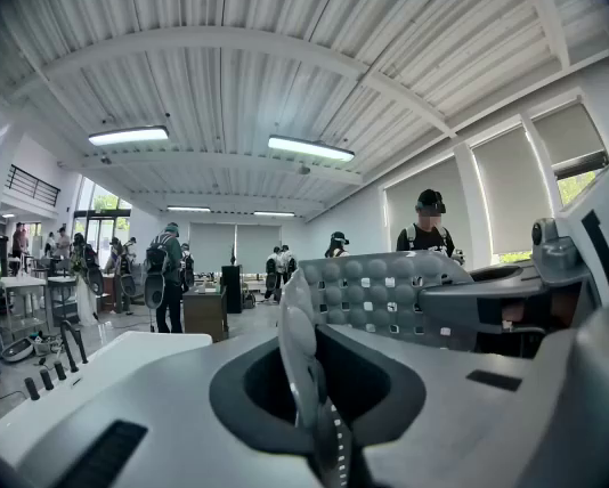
What's the depth of the sheet at pixel (x=376, y=287) in this frame (metres)? Digits only.
0.17

The point at (x=324, y=176) or the point at (x=251, y=303): which one is nearer the camera?
point at (x=324, y=176)

What's the spatial distance between the point at (x=324, y=176) and the point at (x=322, y=92) (metres)? Digits only.
1.62

So how far is the point at (x=205, y=263) from the sheet at pixel (x=376, y=287) (metres)? Digits only.
5.38

From the camera's point of view, how much farther is the point at (x=408, y=216) than the point at (x=322, y=92) (metres)? Digits only.
1.21

Tell me the distance from the viewpoint to the point at (x=205, y=263). (Unit: metres) Digits only.
4.64

